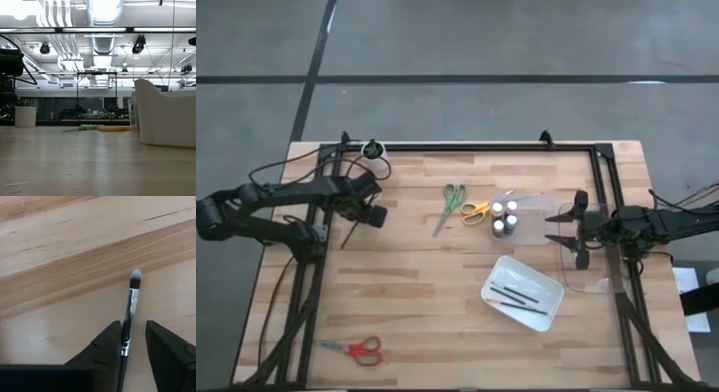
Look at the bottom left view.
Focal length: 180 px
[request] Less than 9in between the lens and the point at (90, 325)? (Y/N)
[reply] Y
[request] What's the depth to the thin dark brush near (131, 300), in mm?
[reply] Roughly 110mm
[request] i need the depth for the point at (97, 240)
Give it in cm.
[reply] Roughly 11.0cm
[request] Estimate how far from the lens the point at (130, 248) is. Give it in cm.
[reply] Roughly 10.7cm
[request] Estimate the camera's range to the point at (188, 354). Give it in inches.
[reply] Roughly 2.4in
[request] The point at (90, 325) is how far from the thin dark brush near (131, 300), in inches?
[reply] Roughly 1.3in
